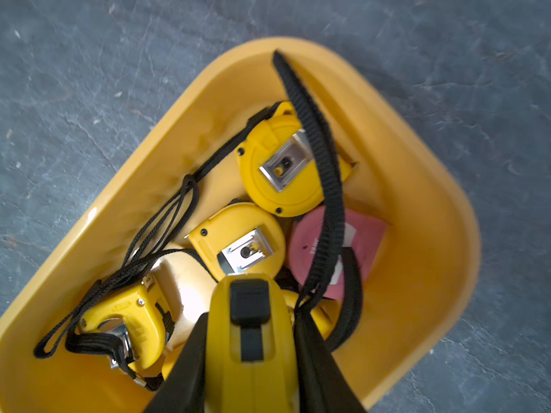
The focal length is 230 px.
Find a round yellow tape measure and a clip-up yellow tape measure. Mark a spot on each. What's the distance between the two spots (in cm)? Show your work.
Round yellow tape measure: pixel (275, 157), depth ~ 13.8 cm
Clip-up yellow tape measure: pixel (238, 241), depth ~ 14.9 cm
Offset across the image ~ 5.4 cm
Depth offset = 14.9 - 13.8 = 1.1 cm
Total distance = sqrt(offset across the image**2 + depth offset**2) = sqrt(5.4**2 + 1.1**2) = 5.5 cm
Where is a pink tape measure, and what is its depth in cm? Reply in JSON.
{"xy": [365, 228], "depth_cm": 15.2}
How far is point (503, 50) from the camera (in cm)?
16.2
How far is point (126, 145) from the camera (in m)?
0.169
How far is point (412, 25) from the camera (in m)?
0.161
